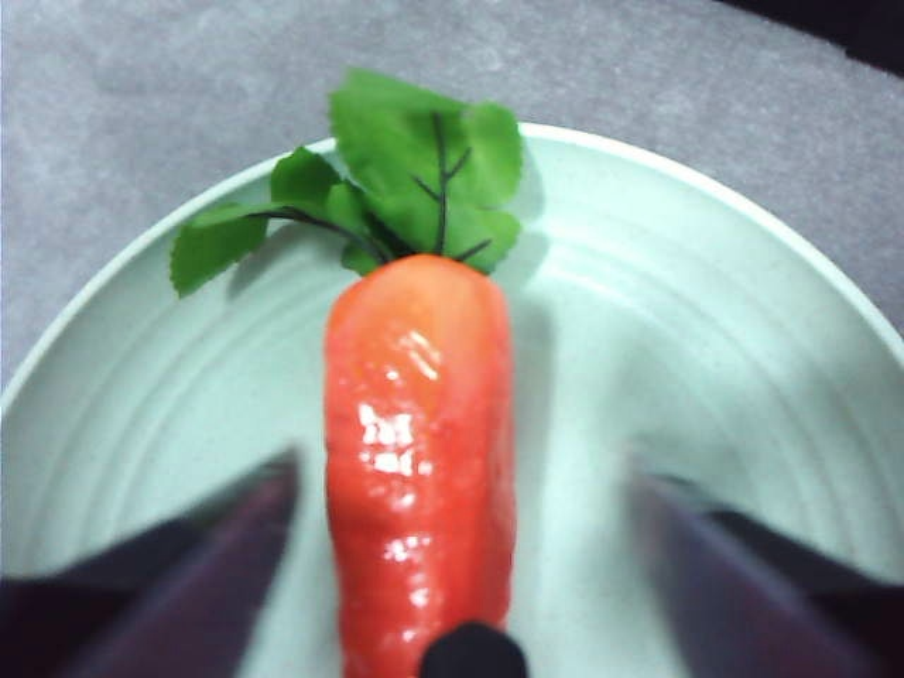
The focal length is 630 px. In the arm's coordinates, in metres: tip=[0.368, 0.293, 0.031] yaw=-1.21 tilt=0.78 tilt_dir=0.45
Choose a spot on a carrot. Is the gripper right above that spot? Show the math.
Carrot: at (417, 452)
Where the gripper would land: (462, 459)
Offset right in the image ≈ -0.006 m
Offset up in the image ≈ -0.004 m
Image right, in the arm's axes = (cos(yaw), sin(yaw)) = (cos(-1.21), sin(-1.21)) = (0.353, -0.936)
Image up, in the arm's axes = (-sin(yaw), cos(yaw)) = (0.936, 0.353)
Move = offset right × image right + offset up × image up = -0.006 × (0.353, -0.936) + (-0.004) × (0.936, 0.353) = (-0.006, 0.004) m
New position = tip + move = (0.368, 0.293) + (-0.006, 0.004) = (0.362, 0.297) m
Distance to move = √((-0.006)² + 0.004²) = 0.007 m
Lined up (within 0.02 m)? 0.007 < 0.02, so yes
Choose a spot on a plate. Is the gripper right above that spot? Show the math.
Plate: at (678, 355)
Where the gripper would land: (462, 459)
Offset right in the image ≈ 0.050 m
Offset up in the image ≈ 0.027 m
Image right, in the arm's axes = (cos(yaw), sin(yaw)) = (cos(-1.21), sin(-1.21)) = (0.353, -0.936)
Image up, in the arm's axes = (-sin(yaw), cos(yaw)) = (0.936, 0.353)
Move = offset right × image right + offset up × image up = 0.050 × (0.353, -0.936) + 0.027 × (0.936, 0.353) = (0.043, -0.037) m
New position = tip + move = (0.368, 0.293) + (0.043, -0.037) = (0.411, 0.256) m
Distance to move = √(0.043² + (-0.037)²) = 0.057 m
Lined up (within 0.02 m)? 0.057 ≥ 0.02, so no
